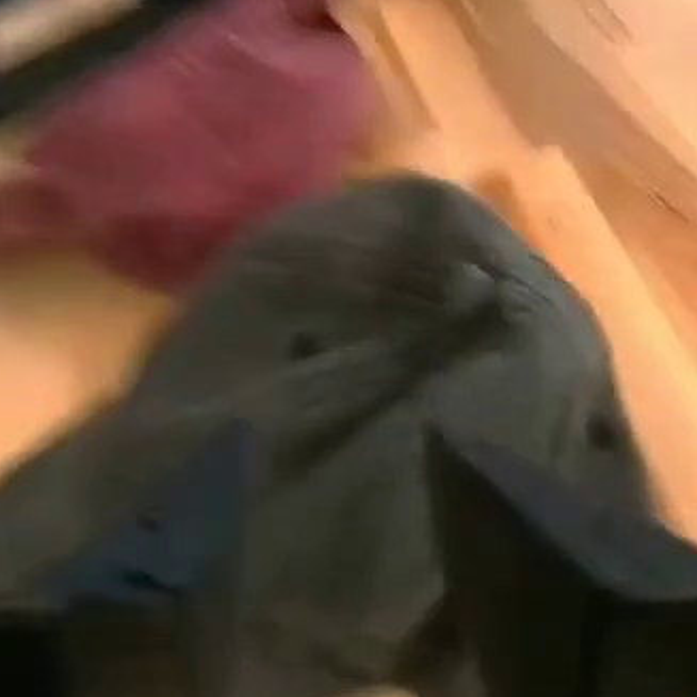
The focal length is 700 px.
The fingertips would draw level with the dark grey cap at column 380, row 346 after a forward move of 0.10 metres.
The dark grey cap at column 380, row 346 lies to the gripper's right.
